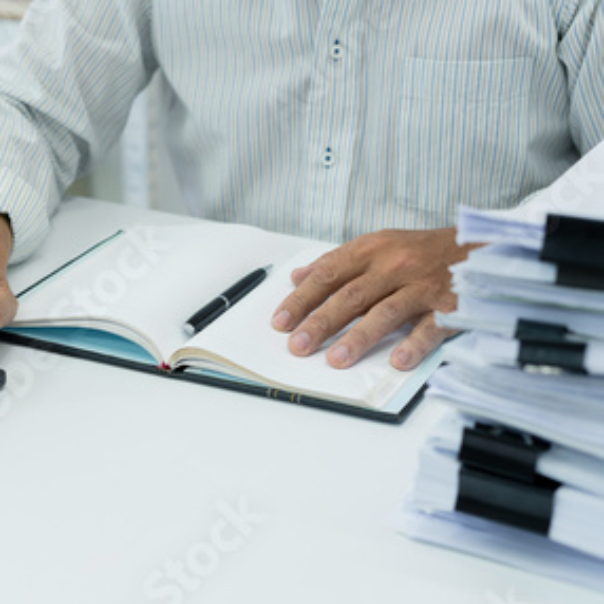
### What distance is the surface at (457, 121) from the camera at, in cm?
139.1

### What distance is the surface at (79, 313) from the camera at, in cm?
116.6

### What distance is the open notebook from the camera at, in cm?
112.0

